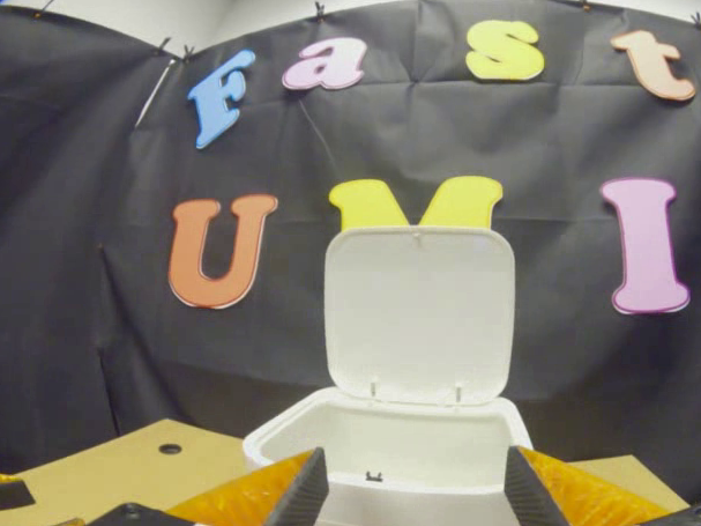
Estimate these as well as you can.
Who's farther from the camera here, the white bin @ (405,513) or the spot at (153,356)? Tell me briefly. I'd go with the spot at (153,356).
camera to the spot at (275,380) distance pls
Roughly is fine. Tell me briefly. Estimated at 773 mm.
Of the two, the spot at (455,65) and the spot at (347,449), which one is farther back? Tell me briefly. The spot at (455,65) is farther.
